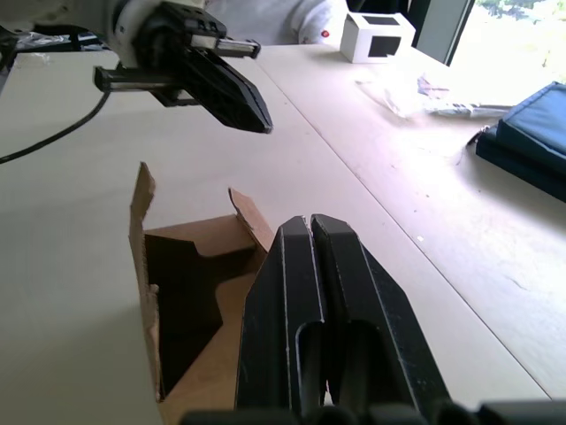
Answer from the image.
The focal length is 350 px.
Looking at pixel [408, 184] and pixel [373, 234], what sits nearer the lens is pixel [373, 234].
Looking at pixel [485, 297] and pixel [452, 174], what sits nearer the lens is pixel [485, 297].
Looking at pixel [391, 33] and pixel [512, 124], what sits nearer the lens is pixel [512, 124].
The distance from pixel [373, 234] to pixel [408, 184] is 9 centimetres.
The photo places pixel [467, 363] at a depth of 22 centimetres.
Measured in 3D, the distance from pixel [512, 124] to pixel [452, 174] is 9 centimetres.
